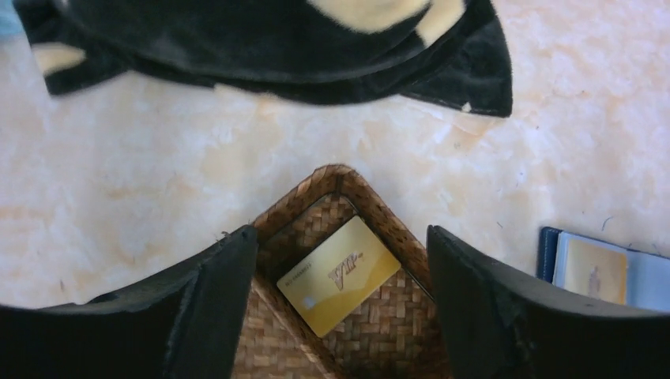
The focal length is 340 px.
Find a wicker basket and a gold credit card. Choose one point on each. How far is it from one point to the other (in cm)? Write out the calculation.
Wicker basket: pixel (382, 343), depth ≈ 27.2 cm
Gold credit card: pixel (348, 268), depth ≈ 27.3 cm
Offset in the image plane ≈ 6.7 cm
Depth offset = 27.3 - 27.2 = 0.1 cm
Straight-line distance = √(offset in the image plane² + depth offset²) = √(6.7² + 0.1²) = 6.7 cm
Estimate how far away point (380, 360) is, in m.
0.268
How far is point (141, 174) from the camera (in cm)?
29.7
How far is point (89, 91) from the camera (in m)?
0.314
